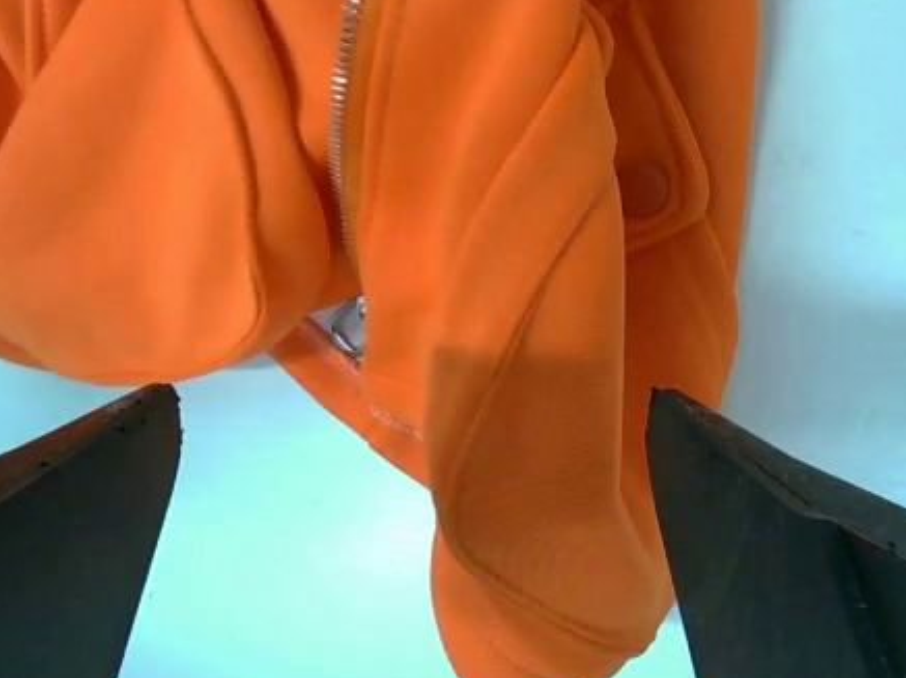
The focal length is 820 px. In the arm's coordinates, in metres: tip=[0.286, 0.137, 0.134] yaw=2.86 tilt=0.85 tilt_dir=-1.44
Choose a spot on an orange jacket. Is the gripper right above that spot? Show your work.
Orange jacket: pixel (79, 90)
Going straight down, the gripper lands at: (450, 388)
Gap right in the picture ≈ -0.139 m
Gap up in the picture ≈ 0.072 m
Picture right, in the arm's axes = (cos(yaw), sin(yaw)) = (cos(2.86), sin(2.86)) = (-0.961, 0.278)
Picture up, in the arm's axes = (-sin(yaw), cos(yaw)) = (-0.278, -0.961)
Move = gap right × picture right + gap up × picture up = -0.139 × (-0.961, 0.278) + 0.072 × (-0.278, -0.961) = (0.114, -0.108) m
New position = tip + move = (0.286, 0.137) + (0.114, -0.108) = (0.400, 0.029) m
Length of the move = √(0.114² + (-0.108)²) = 0.157 m
Lined up (within 0.02 m)? 0.157 ≥ 0.02, so no
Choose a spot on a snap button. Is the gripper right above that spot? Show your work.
Snap button: pixel (645, 189)
Going straight down, the gripper lands at: (450, 388)
Gap right in the picture ≈ 0.023 m
Gap up in the picture ≈ 0.042 m
Picture right, in the arm's axes = (cos(yaw), sin(yaw)) = (cos(2.86), sin(2.86)) = (-0.961, 0.278)
Picture up, in the arm's axes = (-sin(yaw), cos(yaw)) = (-0.278, -0.961)
Move = gap right × picture right + gap up × picture up = 0.023 × (-0.961, 0.278) + 0.042 × (-0.278, -0.961) = (-0.034, -0.034) m
New position = tip + move = (0.286, 0.137) + (-0.034, -0.034) = (0.252, 0.103) m
Length of the move = √((-0.034)² + (-0.034)²) = 0.048 m
Lined up (within 0.02 m)? 0.048 ≥ 0.02, so no
